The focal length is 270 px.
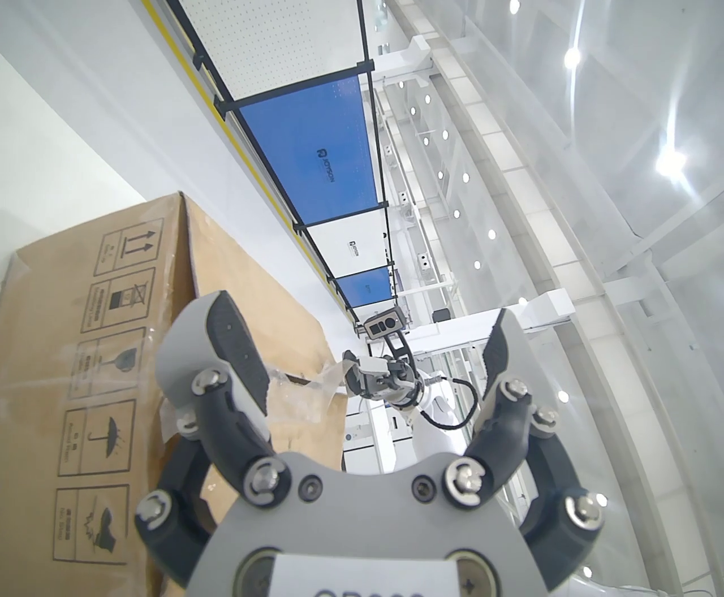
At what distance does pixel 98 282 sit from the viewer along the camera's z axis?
0.518ft

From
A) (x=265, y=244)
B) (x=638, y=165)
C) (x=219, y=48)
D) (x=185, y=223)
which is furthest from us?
(x=638, y=165)

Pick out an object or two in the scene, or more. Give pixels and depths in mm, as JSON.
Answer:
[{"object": "box", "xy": [85, 318], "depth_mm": 148}]

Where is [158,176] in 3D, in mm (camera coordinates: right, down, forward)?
(-966, -561, 1185)

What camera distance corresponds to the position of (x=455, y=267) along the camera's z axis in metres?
6.828

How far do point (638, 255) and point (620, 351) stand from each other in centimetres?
163.7

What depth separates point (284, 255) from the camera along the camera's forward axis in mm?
2650

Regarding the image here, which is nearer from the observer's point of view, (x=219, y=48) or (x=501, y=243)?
(x=219, y=48)

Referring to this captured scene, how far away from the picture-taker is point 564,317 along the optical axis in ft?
15.510

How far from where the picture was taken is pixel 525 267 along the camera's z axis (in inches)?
219.41

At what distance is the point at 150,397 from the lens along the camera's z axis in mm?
127

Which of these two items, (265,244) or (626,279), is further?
(626,279)

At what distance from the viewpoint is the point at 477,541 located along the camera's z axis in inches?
1.95

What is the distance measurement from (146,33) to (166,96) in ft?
1.020

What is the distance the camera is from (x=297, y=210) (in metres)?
2.917

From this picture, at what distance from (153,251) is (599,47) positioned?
6.003m

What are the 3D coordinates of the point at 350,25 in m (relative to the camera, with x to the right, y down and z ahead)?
(-0.122, -1.741, 1.622)

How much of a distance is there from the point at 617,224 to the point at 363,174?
4.304 metres
